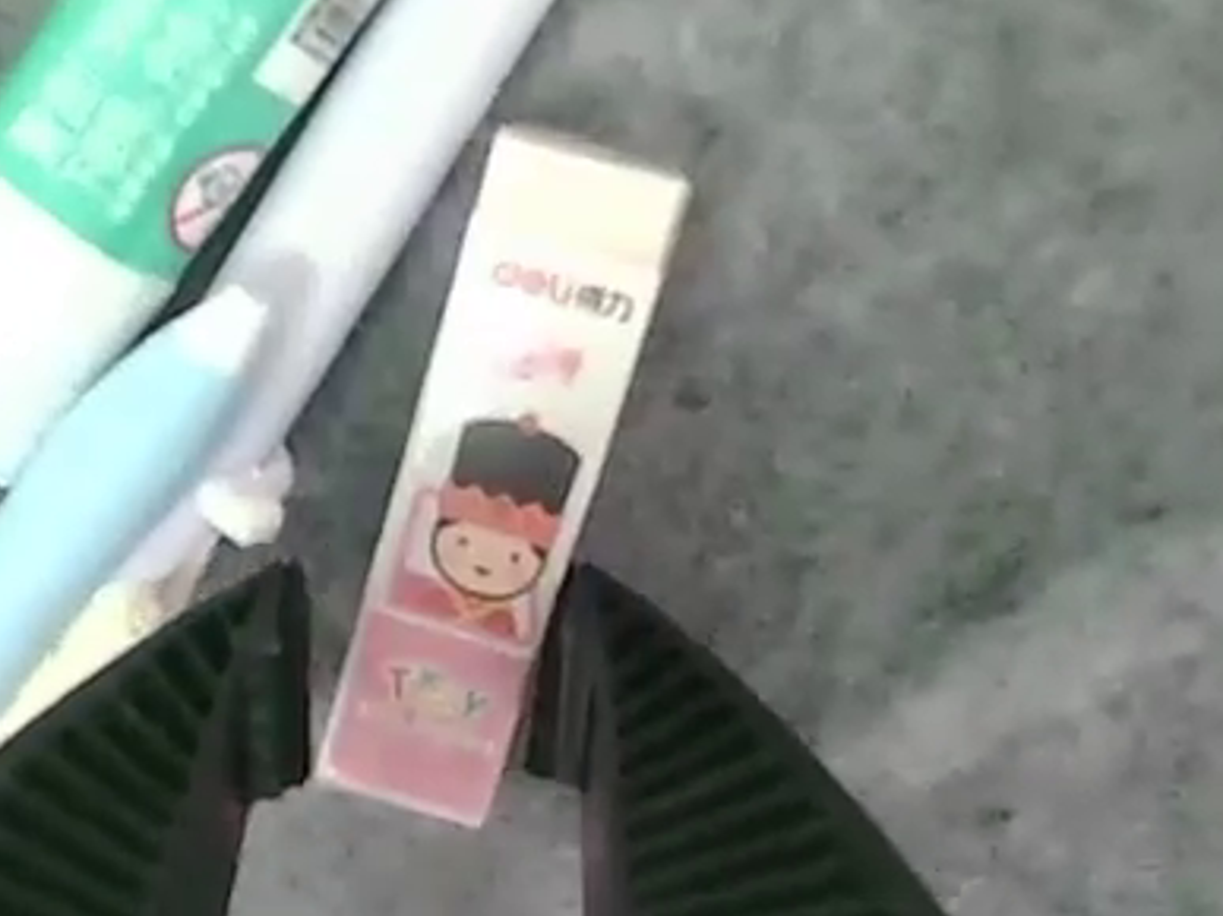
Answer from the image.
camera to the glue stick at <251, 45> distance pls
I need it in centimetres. 10.9 cm
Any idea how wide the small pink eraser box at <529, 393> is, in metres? 0.017 m
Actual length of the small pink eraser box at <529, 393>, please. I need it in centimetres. 6.3 cm
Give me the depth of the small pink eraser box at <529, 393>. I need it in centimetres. 12.3 cm
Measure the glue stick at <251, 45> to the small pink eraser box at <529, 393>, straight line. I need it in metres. 0.037 m
